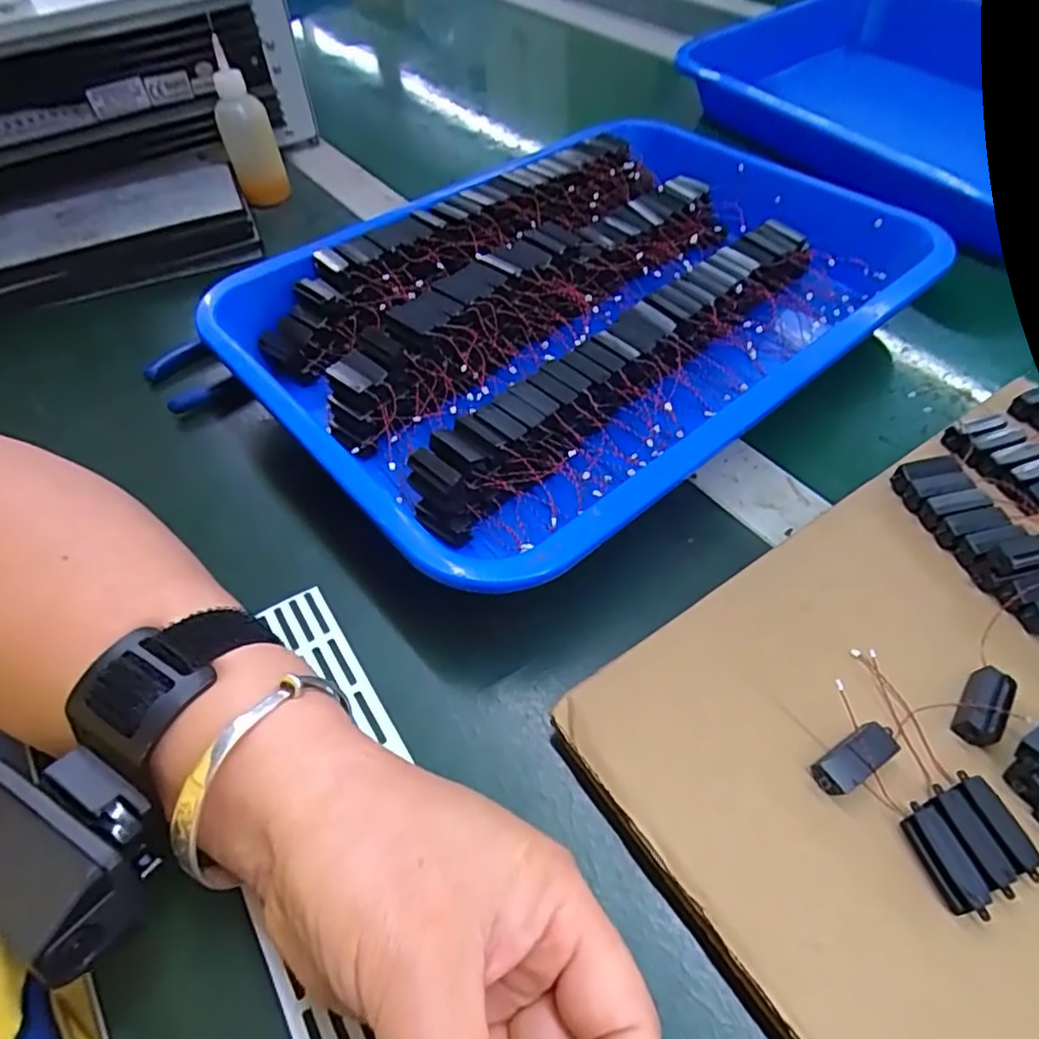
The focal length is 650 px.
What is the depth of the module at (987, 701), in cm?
22.5
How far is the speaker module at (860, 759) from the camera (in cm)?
21.5
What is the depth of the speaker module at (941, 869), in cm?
19.5
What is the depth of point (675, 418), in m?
0.343
